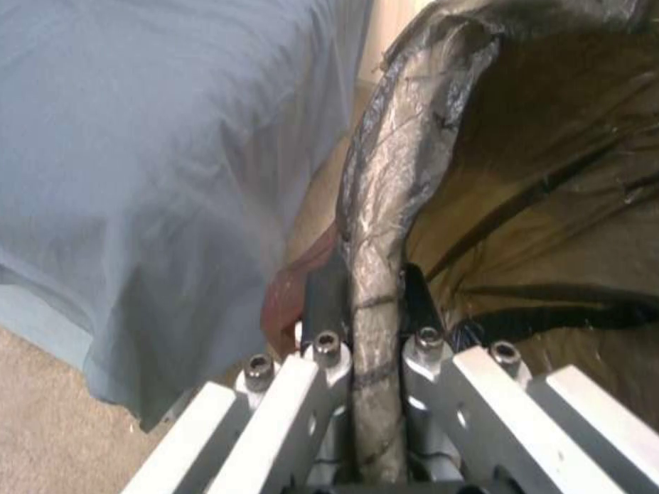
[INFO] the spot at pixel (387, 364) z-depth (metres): 0.100
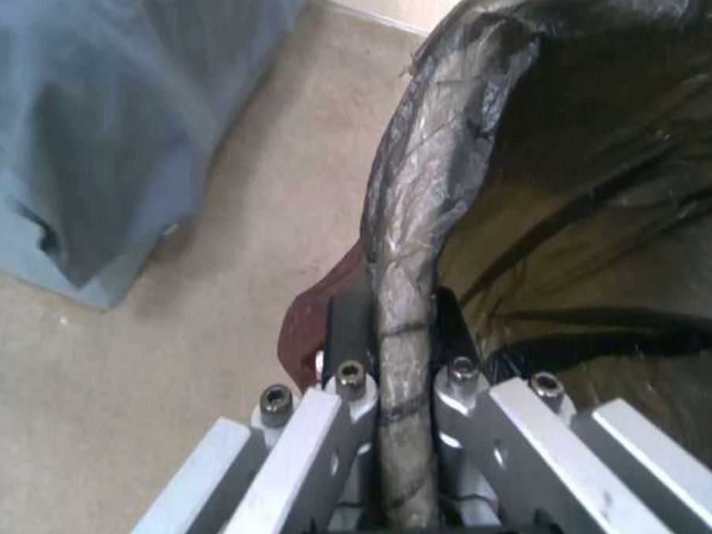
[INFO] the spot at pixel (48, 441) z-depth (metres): 0.358
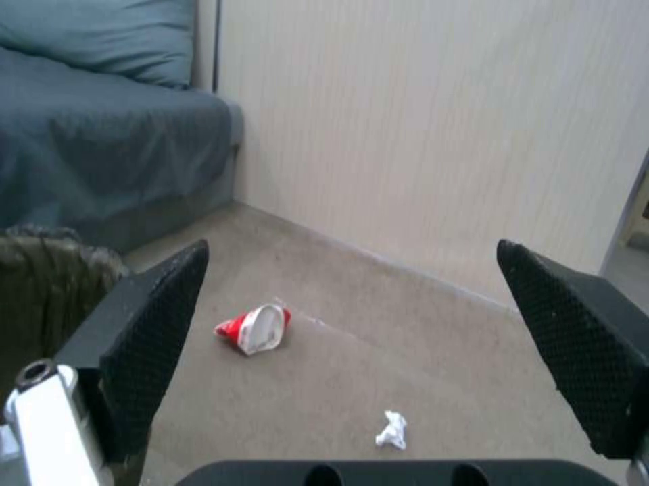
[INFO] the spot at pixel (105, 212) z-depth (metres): 0.713
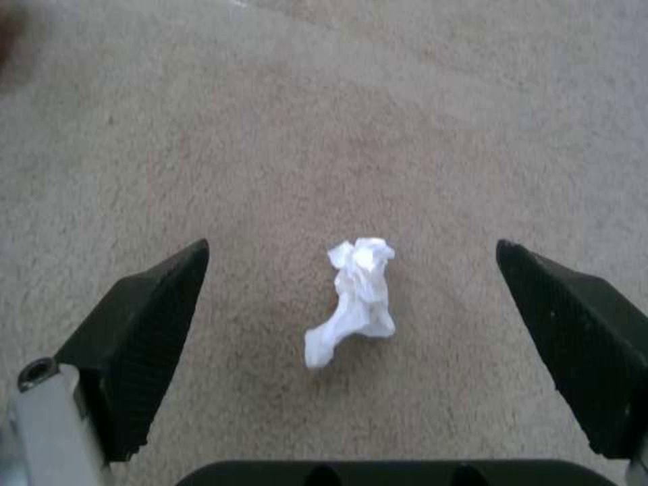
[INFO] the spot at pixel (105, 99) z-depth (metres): 0.228
